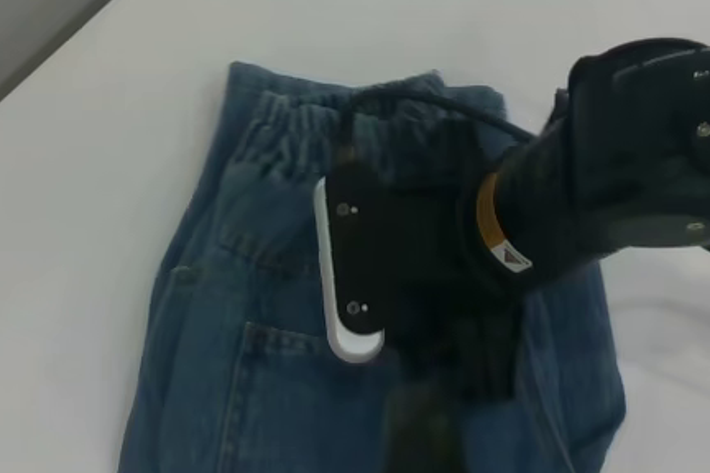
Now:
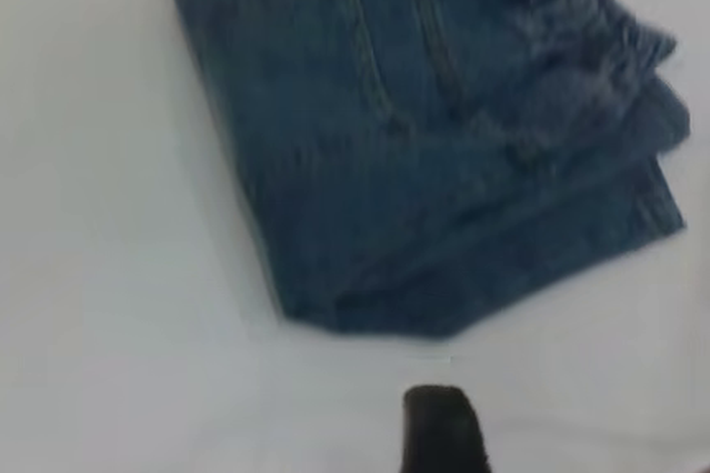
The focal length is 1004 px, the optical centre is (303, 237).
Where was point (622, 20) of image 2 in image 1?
hidden
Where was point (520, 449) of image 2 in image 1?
out of view
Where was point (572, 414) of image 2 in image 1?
out of view
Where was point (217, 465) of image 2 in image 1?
out of view
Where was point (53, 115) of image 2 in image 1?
out of view
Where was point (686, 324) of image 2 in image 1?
out of view
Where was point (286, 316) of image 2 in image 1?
out of view
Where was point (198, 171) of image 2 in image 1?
out of view
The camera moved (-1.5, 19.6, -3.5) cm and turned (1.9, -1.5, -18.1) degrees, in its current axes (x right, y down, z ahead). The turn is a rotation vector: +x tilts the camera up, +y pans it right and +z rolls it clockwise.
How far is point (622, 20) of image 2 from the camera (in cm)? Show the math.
Match in image 1: hidden, so can't triangulate
Depth ≈ 61.2 cm
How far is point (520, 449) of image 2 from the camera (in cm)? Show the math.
Match in image 1: out of view, so can't triangulate
Depth ≈ 55.3 cm
